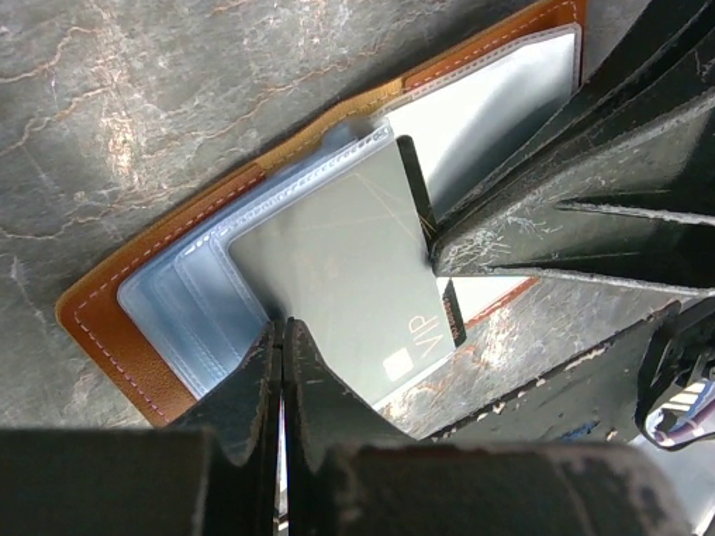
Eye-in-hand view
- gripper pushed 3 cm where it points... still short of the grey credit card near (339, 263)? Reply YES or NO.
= NO
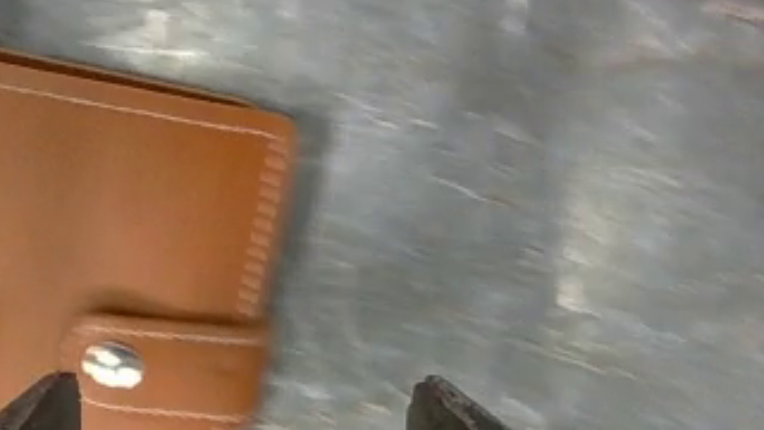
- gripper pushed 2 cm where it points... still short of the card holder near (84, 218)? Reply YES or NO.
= YES
